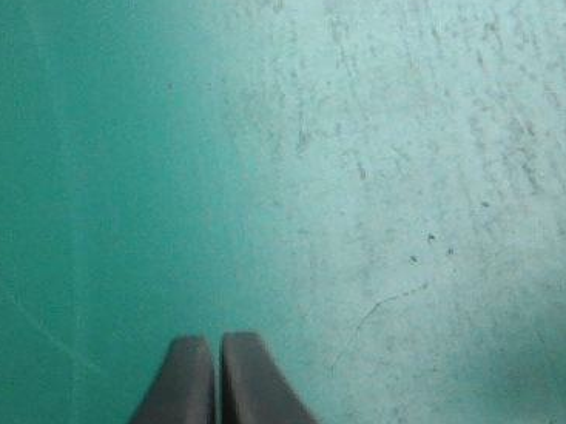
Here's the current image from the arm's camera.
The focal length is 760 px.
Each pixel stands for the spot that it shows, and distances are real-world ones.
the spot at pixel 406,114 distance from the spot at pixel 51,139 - 0.186 m
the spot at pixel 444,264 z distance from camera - 0.369 m
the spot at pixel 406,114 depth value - 0.391 m
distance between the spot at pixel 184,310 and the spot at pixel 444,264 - 0.125 m
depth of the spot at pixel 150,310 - 0.369 m
